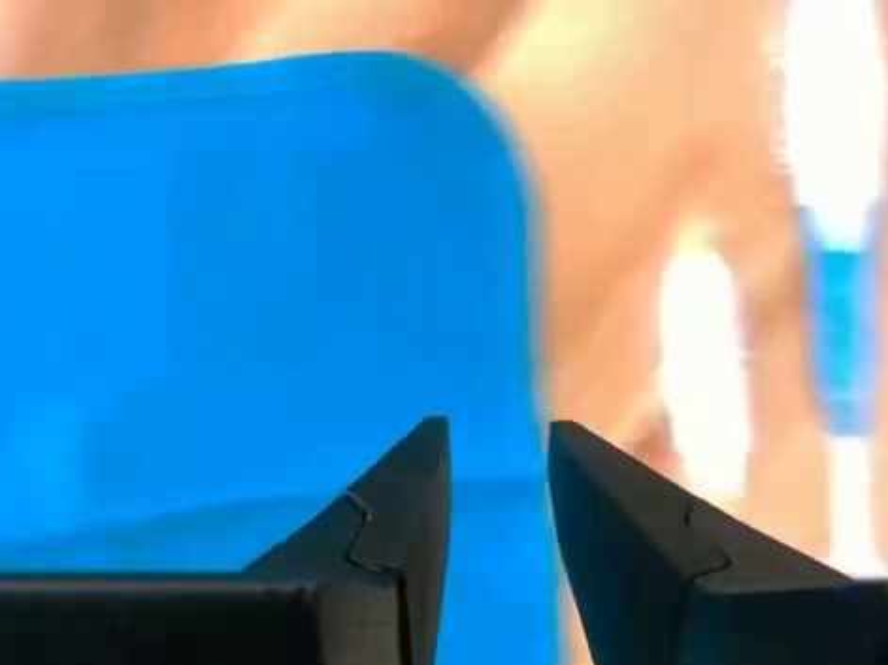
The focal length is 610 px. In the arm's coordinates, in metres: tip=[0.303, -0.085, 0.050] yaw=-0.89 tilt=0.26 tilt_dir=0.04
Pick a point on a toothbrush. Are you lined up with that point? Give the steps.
Toothbrush: pixel (704, 375)
Spot straight below the gripper: (456, 399)
Offset right in the image ≈ 0.064 m
Offset up in the image ≈ 0.004 m
Image right, in the arm's axes = (cos(yaw), sin(yaw)) = (cos(-0.89), sin(-0.89)) = (0.629, -0.777)
Image up, in the arm's axes = (-sin(yaw), cos(yaw)) = (0.777, 0.629)
Move = offset right * image right + offset up * image up = 0.064 * (0.629, -0.777) + 0.004 * (0.777, 0.629) = (0.043, -0.047) m
New position = tip + move = (0.303, -0.085) + (0.043, -0.047) = (0.346, -0.132) m
Distance to move = sqrt(0.043^2 + (-0.047)^2) = 0.064 m
Lined up (within 0.02 m)? 0.064 >= 0.02, so no
